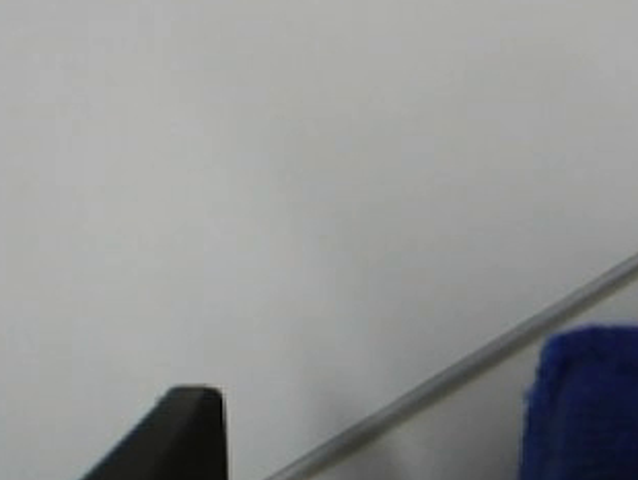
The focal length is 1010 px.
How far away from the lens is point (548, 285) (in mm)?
194

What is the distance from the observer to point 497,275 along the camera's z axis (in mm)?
198

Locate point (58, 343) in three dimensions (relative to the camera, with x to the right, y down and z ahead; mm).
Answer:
(-55, 22, 223)

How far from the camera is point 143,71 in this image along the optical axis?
0.26 metres

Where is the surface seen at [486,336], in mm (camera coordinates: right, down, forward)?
(32, 18, 193)

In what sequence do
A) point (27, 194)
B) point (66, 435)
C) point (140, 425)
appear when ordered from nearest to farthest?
point (140, 425)
point (66, 435)
point (27, 194)

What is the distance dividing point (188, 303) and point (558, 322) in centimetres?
7.8

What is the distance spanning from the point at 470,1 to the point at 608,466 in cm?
15.6

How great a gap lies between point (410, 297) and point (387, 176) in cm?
3.0

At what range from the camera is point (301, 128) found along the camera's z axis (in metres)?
0.23

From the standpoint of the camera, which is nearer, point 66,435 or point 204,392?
point 204,392

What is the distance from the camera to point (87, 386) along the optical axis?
21.5 cm

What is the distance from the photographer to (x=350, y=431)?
19.2 cm

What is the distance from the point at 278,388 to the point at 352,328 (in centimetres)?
1.8

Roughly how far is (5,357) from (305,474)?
75 mm

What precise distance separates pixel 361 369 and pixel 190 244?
0.05m

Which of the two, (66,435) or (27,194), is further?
(27,194)

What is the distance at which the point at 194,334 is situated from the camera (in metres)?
0.21

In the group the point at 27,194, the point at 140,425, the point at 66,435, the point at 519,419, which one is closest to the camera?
the point at 140,425

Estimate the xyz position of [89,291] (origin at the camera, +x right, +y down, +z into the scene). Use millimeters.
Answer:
(-50, 11, 227)

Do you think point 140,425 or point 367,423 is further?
point 367,423

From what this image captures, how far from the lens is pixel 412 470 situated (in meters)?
0.18

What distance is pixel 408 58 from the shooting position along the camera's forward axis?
0.761 ft
